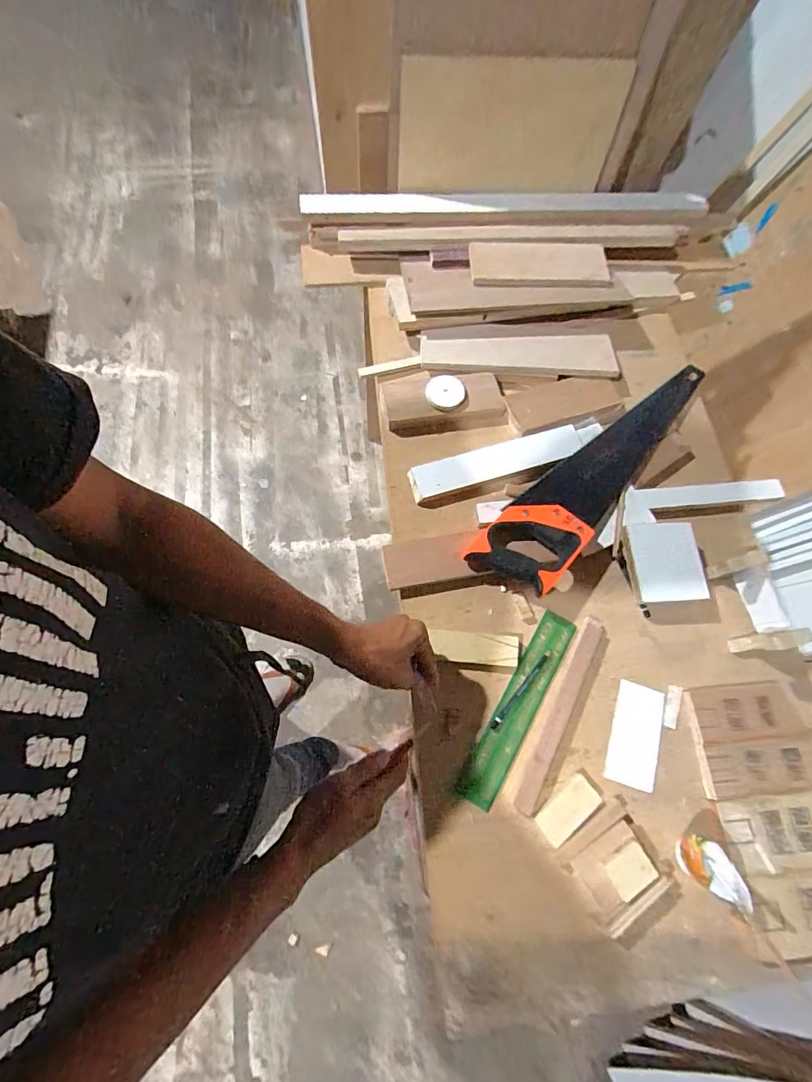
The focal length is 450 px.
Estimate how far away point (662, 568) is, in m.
0.602
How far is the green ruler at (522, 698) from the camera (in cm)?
56.7
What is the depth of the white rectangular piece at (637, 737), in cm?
56.1
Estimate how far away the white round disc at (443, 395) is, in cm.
67.2
